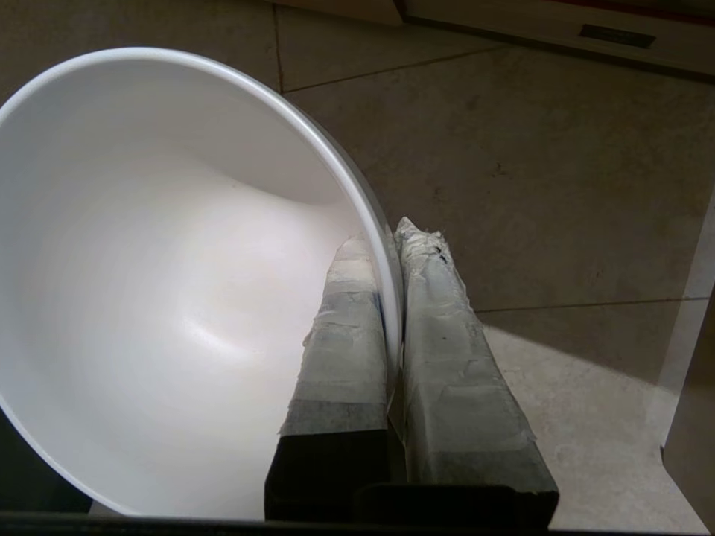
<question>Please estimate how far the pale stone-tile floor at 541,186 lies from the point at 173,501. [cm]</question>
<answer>58.6 centimeters</answer>
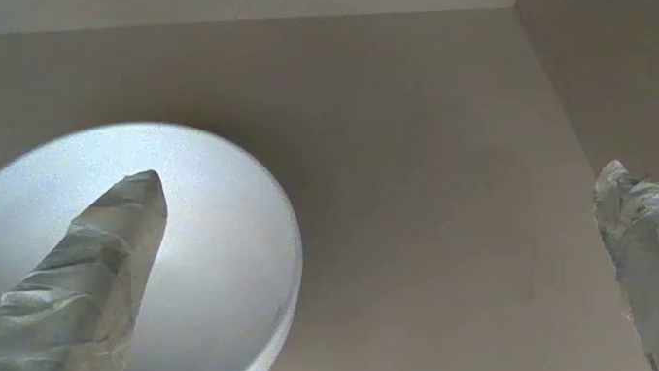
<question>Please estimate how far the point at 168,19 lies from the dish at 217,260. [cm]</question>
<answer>18.0 centimeters</answer>
